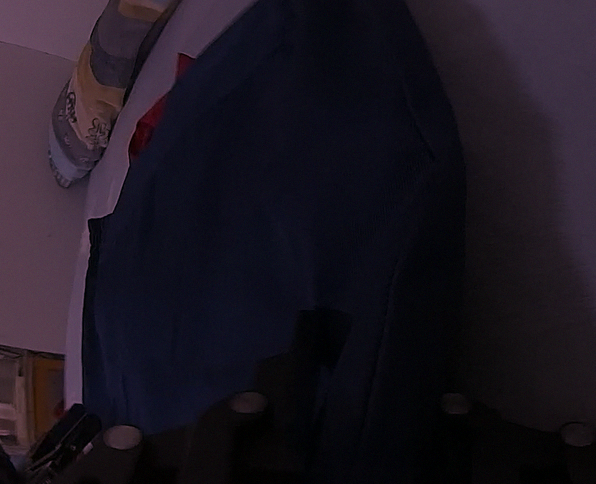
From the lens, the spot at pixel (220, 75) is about 25 cm away.
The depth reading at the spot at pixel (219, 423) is 7 cm.
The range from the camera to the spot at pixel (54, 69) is 125 cm.
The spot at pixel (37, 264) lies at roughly 112 cm from the camera.
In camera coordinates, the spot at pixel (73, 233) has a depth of 121 cm.
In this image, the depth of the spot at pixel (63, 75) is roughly 127 cm.
